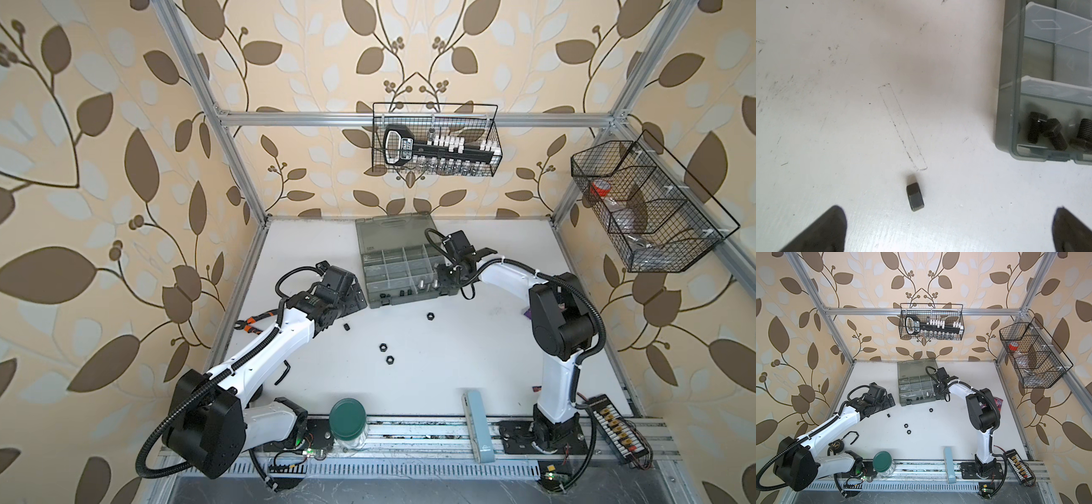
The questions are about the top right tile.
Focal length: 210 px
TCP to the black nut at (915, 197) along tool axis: 7 cm
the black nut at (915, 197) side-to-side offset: left: 3 cm
